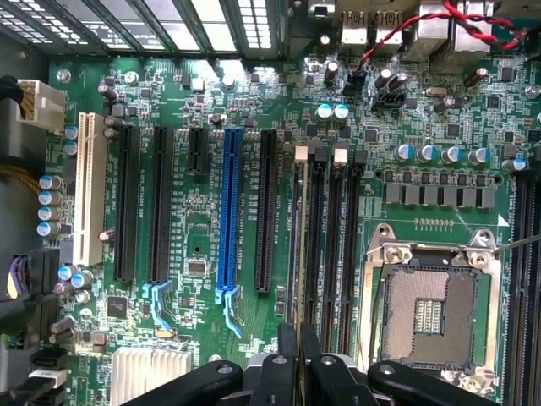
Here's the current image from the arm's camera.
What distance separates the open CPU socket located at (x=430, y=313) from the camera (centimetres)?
18.9 cm

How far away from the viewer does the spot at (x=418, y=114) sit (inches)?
7.4 in

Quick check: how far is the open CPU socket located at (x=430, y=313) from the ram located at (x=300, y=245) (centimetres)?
8.5 cm

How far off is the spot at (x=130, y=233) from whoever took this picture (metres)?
0.196 m

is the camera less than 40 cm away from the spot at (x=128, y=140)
yes

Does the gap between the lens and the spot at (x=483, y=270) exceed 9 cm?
yes

